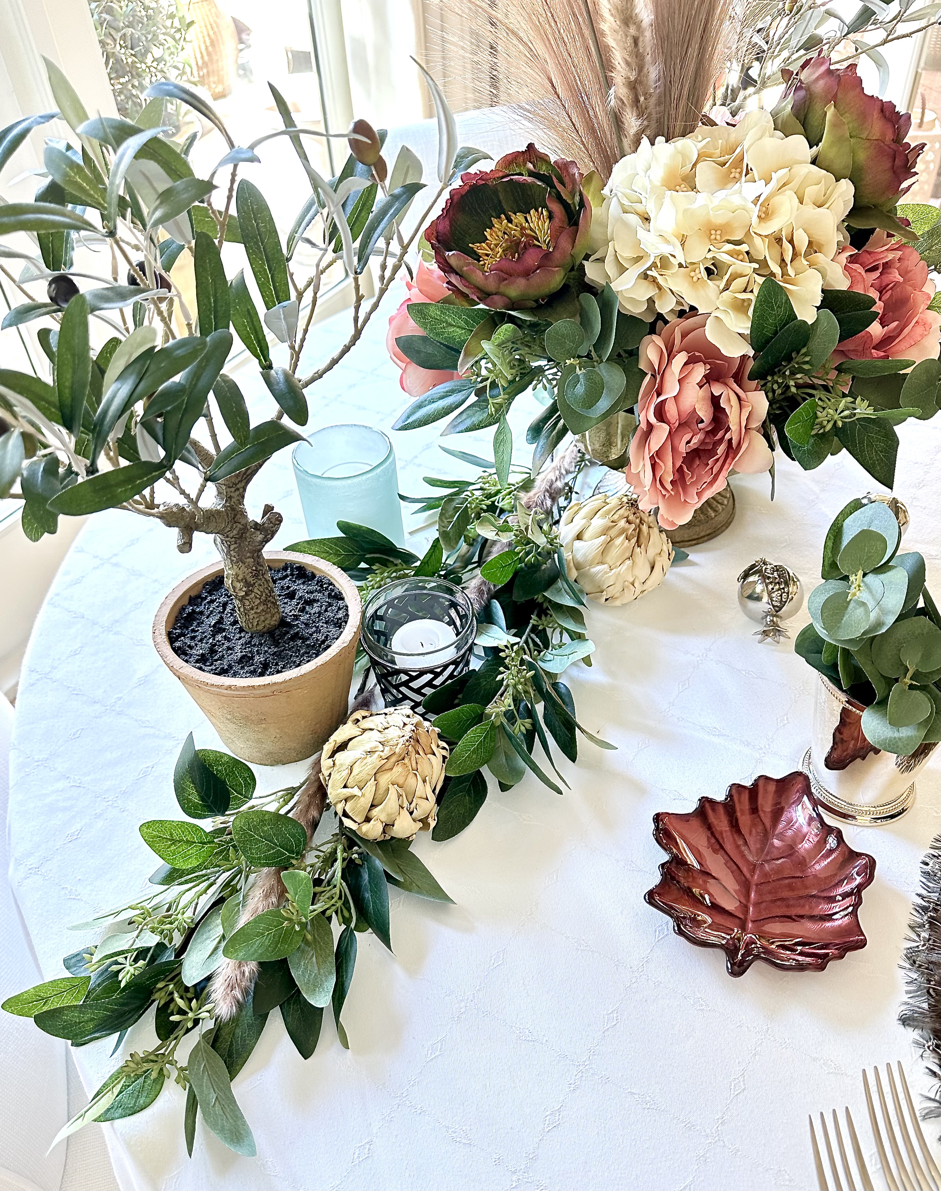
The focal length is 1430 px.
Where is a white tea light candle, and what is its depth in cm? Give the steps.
Pixel: (423, 643)
Endpoints: (390, 648), (456, 639)
Size in pixels = sqrt((456 - 390)**2 + (648 - 639)**2) = 67 px
Physical size ~ 4.4 cm
Depth = focal length * physical size / size in pixels = 1430 * 4.4 / 67 = 93.9 cm
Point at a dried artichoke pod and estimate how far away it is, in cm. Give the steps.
Pixel: (385, 773)
Endpoints: (379, 711), (391, 839)
Size in pixels = sqrt((391 - 379)**2 + (839 - 711)**2) = 129 px
Physical size ~ 7.8 cm
Depth = focal length * physical size / size in pixels = 1430 * 7.8 / 129 = 86.5 cm
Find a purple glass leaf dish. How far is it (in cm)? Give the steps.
Pixel: (761, 877)
Endpoints: (654, 834), (857, 915)
Size in pixels = sqrt((857 - 654)**2 + (915 - 834)**2) = 219 px
Physical size ~ 13.3 cm
Depth = focal length * physical size / size in pixels = 1430 * 13.3 / 219 = 86.8 cm
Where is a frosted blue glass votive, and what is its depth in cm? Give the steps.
Pixel: (348, 481)
Endpoints: (310, 435), (403, 545)
Size in pixels = sqrt((403 - 310)**2 + (545 - 435)**2) = 144 px
Physical size ~ 10.8 cm
Depth = focal length * physical size / size in pixels = 1430 * 10.8 / 144 = 107.3 cm
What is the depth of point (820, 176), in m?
0.91
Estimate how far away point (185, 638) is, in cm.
94.5
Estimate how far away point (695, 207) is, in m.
0.89
